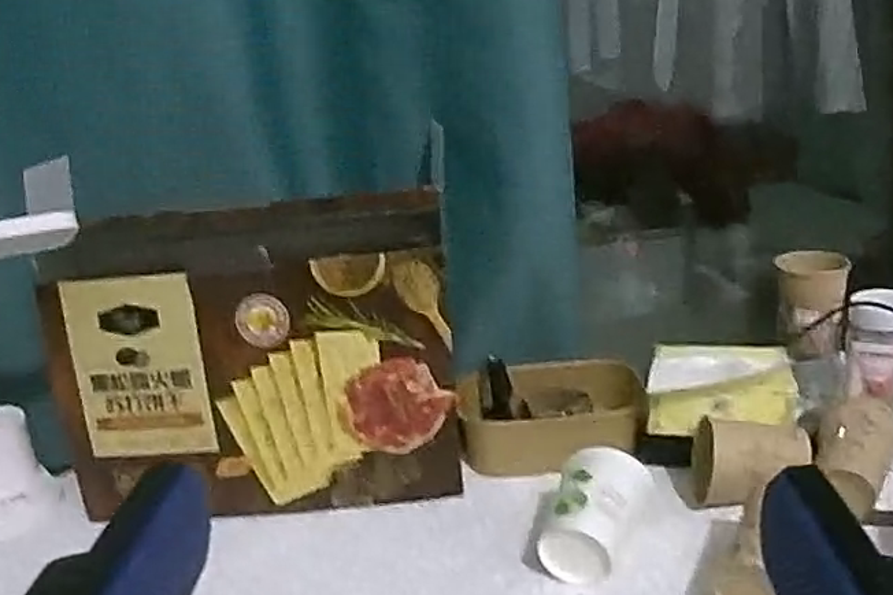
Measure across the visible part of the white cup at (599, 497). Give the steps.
Physical size ≈ 10.8 cm
Endpoints: (563, 582), (620, 449)
Size in pixels = √((620 - 563)² + (582 - 449)²) = 145 px
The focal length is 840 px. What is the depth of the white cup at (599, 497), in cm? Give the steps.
Distance from the camera = focal length × physical size / size in pixels = 840 × 10.8 / 145 = 62.6 cm
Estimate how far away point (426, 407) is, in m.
0.697
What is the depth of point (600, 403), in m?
0.819
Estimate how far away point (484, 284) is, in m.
0.809
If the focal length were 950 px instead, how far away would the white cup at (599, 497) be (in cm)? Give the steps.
Distance from the camera = focal length × physical size / size in pixels = 950 × 10.8 / 145 = 70.8 cm
